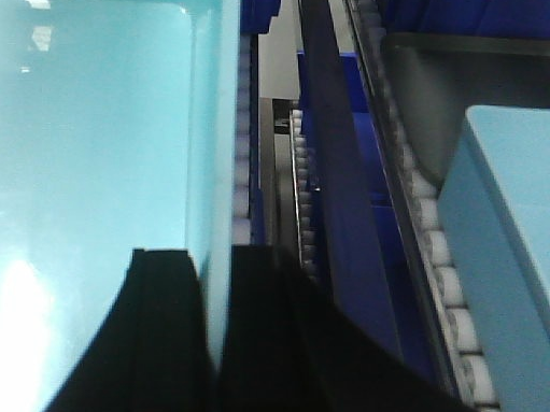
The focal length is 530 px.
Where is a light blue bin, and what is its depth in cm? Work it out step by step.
Pixel: (493, 204)
Opposite edges: (494, 107), (494, 384)
Span in pixels = 384 - 107 = 277 px
Actual span ~ 18.7 cm
Distance = focal length * actual span / span in pixels = 530 * 18.7 / 277 = 35.8 cm
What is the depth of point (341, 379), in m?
0.071
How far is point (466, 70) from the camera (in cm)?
60.8
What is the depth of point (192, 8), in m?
0.237
